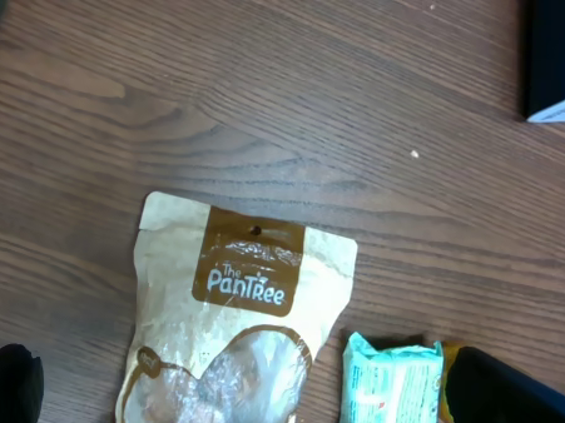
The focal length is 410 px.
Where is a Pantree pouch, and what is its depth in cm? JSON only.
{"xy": [246, 277], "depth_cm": 27.0}
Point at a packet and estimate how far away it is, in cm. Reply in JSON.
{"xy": [393, 377], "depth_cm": 28.9}
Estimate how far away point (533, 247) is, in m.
0.330
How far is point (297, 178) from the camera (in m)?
0.300
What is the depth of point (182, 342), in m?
0.263
